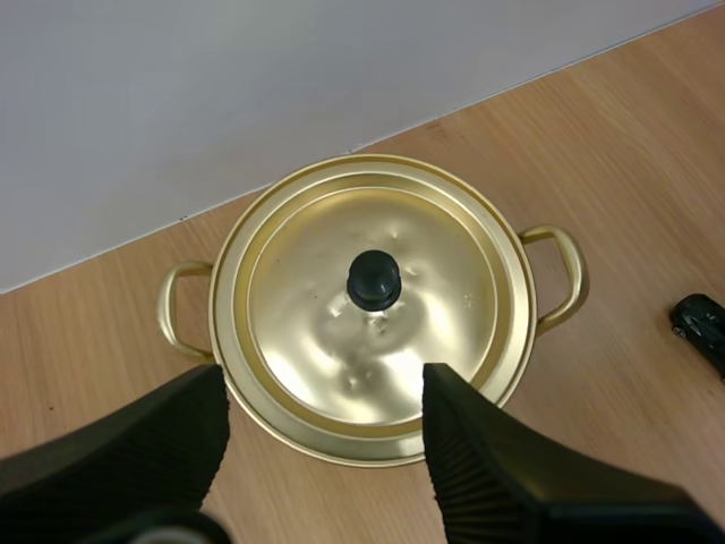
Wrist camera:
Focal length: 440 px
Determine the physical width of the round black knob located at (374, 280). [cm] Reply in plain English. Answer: The round black knob located at (374, 280) is approximately 2.5cm in width.
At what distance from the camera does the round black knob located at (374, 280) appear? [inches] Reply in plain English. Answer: Looking through the camera, the round black knob located at (374, 280) is about 8.1in away.
